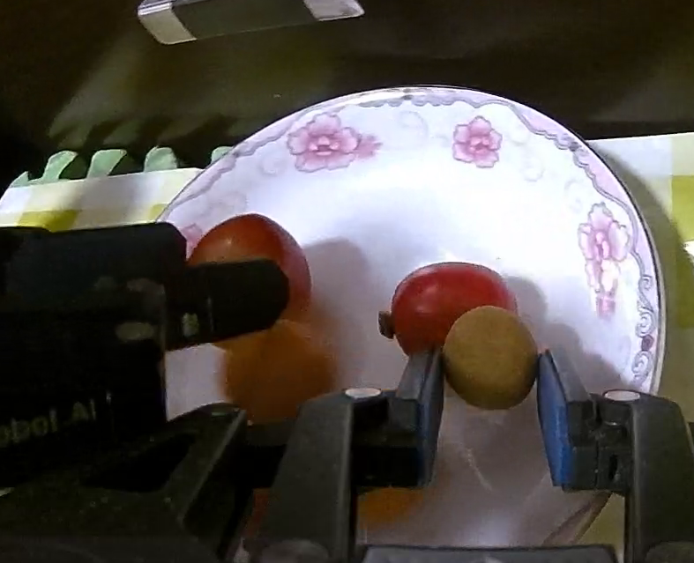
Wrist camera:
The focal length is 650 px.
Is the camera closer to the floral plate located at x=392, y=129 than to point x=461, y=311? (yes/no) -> no
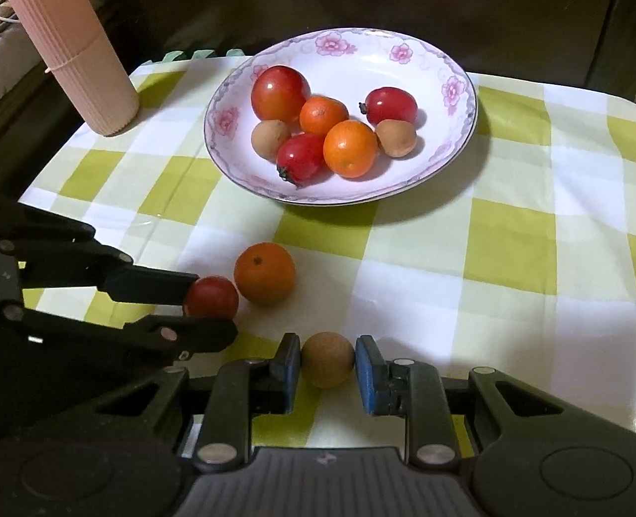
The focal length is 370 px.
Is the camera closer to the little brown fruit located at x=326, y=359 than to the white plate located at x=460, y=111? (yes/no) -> yes
